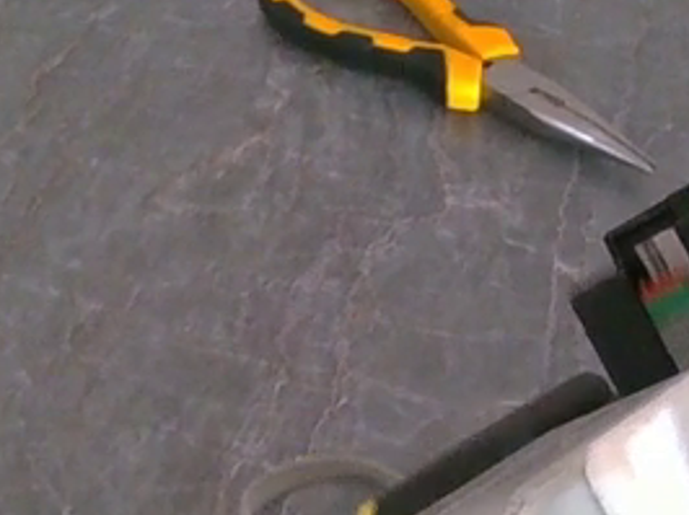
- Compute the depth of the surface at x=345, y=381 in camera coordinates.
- 0.310 m
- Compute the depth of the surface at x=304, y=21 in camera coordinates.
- 0.386 m
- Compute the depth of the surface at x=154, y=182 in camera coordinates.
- 0.361 m
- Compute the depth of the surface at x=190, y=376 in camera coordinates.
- 0.314 m
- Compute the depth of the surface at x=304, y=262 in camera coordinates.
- 0.338 m
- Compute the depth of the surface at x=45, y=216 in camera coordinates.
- 0.354 m
